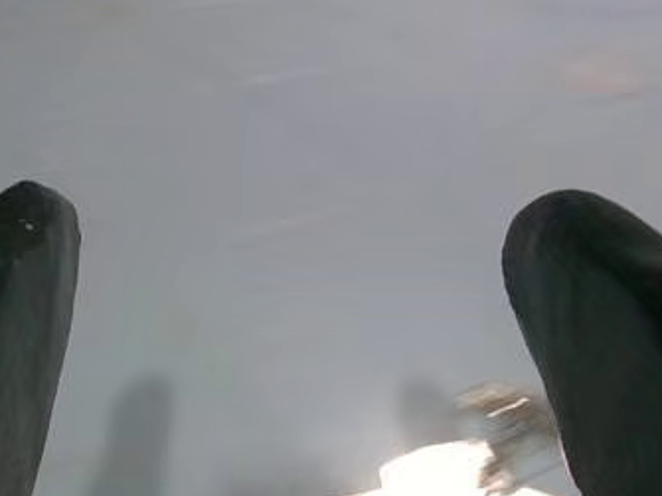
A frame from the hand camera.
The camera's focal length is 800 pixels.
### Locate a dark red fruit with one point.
I don't see any dark red fruit in this image.

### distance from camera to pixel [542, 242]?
About 9.9 cm.

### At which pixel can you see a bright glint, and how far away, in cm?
[439, 487], 18.5 cm

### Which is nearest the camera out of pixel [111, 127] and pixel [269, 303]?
Pixel [269, 303].

